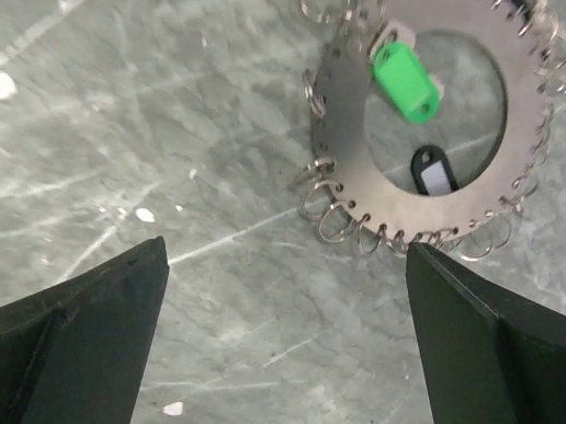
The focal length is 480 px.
How far does the hand have to reach forward to get level with the green tag near <405, 80>?
1) 56 mm
2) 116 mm
2
how much left or right till im lined up with the green tag near <405, 80>
1) left 55 mm
2) right 55 mm
2
